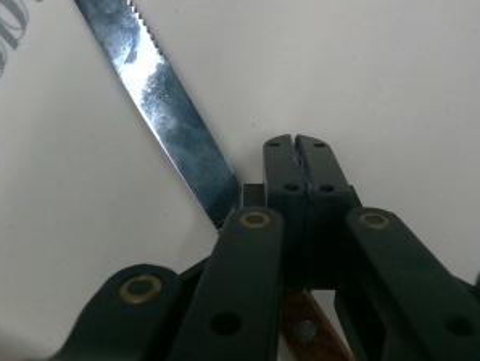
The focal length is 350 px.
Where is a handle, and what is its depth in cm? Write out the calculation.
Pixel: (314, 339)
Opposite edges: (290, 352), (331, 326)
Size in pixels = sqrt((331 - 290)^2 + (352 - 326)^2) = 49 px
True size: about 1.3 cm
Distance = focal length * true size / size in pixels = 350 * 1.3 / 49 = 9.3 cm
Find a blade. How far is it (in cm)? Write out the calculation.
Pixel: (160, 91)
Opposite edges: (138, 111), (181, 85)
Size in pixels = sqrt((181 - 138)^2 + (111 - 85)^2) = 50 px
True size: about 1.5 cm
Distance = focal length * true size / size in pixels = 350 * 1.5 / 50 = 10.5 cm
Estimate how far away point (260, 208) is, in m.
0.078
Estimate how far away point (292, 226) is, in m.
0.081
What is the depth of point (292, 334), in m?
0.092
